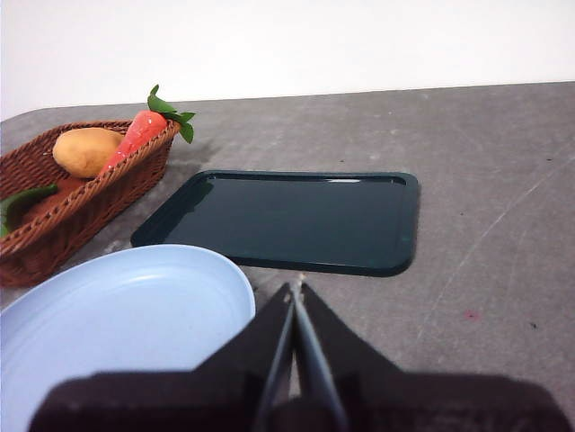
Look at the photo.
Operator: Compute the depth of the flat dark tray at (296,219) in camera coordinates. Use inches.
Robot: 15.5 in, roughly.
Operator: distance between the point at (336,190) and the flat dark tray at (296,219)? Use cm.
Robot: 6.6 cm or so.
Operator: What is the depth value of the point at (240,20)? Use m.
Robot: I'd estimate 0.723 m.
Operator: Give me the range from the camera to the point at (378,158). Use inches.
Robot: It's 19.4 in away.
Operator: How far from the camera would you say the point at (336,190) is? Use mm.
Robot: Somewhere near 434 mm.
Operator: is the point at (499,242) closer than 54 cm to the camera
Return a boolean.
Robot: True
